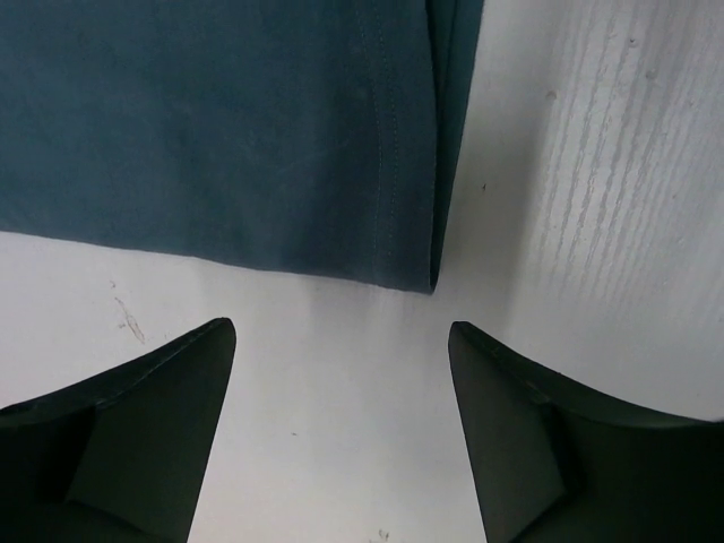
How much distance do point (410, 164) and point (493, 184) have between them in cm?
3.0

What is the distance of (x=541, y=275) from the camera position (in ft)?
0.535

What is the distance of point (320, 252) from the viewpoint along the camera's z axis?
181mm

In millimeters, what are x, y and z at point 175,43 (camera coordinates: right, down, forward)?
(-64, -83, 155)

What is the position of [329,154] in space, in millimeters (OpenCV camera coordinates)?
(-10, -45, 160)

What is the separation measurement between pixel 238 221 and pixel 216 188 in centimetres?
1.6

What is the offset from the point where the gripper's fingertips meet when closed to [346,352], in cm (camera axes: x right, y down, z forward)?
(0.1, 1.7, 5.3)

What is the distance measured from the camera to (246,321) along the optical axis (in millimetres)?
210

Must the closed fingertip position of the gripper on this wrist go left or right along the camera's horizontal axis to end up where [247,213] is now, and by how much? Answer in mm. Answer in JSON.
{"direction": "left", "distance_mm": 39}

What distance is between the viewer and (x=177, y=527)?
4.09 inches

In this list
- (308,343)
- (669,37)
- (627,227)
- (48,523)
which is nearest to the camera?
(48,523)

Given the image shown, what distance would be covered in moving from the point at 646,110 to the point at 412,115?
71 mm

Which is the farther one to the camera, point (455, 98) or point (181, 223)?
point (181, 223)

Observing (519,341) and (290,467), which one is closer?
(519,341)

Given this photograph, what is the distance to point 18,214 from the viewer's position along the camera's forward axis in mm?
215

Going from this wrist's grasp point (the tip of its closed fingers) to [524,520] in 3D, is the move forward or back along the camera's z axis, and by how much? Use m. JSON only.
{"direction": "back", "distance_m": 0.062}

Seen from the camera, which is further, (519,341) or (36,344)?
(36,344)

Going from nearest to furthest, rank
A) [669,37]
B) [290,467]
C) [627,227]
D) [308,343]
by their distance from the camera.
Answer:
[669,37] → [627,227] → [308,343] → [290,467]

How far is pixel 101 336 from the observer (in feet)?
0.798

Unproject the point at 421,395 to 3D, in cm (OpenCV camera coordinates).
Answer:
(3.0, 5.4, 20.3)

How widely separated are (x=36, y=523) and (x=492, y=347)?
98 millimetres

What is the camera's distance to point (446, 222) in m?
0.161

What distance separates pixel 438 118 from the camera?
14.5 centimetres

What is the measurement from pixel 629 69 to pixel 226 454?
10.39 inches

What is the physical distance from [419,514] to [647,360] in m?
0.144

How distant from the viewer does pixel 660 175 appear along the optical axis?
0.139 m

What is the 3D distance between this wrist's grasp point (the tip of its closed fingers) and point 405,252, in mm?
39
